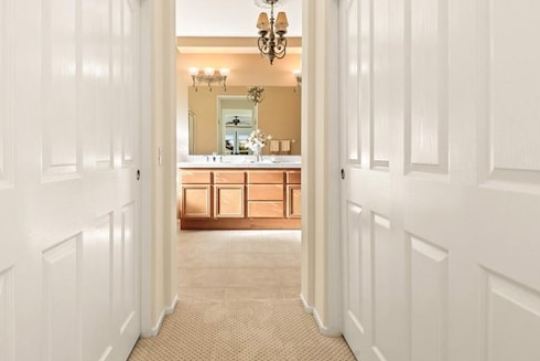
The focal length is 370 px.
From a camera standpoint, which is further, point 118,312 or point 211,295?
point 211,295

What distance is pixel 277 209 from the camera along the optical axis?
4.94 meters

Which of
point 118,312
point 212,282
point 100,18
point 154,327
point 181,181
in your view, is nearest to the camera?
point 100,18

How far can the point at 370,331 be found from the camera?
1696mm

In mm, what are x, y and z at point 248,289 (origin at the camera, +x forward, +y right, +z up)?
(2837, -168, -816)

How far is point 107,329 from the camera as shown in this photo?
152 centimetres

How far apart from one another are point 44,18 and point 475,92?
3.60 ft

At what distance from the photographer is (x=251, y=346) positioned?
79.4 inches

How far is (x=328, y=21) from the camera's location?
2.01 metres

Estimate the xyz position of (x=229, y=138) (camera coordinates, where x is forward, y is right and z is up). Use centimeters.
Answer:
(545, -61, 63)

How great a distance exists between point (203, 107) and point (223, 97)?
33 centimetres

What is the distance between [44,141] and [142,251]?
115 centimetres

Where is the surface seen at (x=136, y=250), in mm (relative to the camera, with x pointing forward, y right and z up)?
(1933, -707, -363)

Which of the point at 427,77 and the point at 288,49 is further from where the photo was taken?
the point at 288,49

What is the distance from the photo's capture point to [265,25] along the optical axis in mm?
3517

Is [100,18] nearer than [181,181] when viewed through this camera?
Yes

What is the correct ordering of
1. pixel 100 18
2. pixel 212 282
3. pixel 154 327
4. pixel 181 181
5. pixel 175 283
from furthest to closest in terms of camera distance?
pixel 181 181
pixel 212 282
pixel 175 283
pixel 154 327
pixel 100 18

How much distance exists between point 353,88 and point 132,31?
3.76 ft

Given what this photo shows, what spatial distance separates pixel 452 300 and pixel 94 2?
151 centimetres

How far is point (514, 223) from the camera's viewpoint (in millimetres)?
790

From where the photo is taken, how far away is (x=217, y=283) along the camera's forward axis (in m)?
2.97

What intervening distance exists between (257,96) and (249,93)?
4.9 inches

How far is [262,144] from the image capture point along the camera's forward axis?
5418 millimetres
